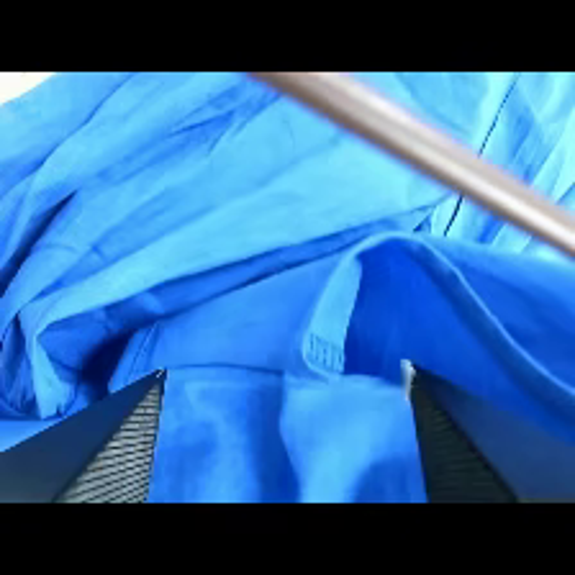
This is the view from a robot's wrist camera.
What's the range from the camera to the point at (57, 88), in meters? 0.211 m
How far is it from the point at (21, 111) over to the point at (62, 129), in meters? 0.015 m
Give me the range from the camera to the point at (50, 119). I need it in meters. 0.212 m
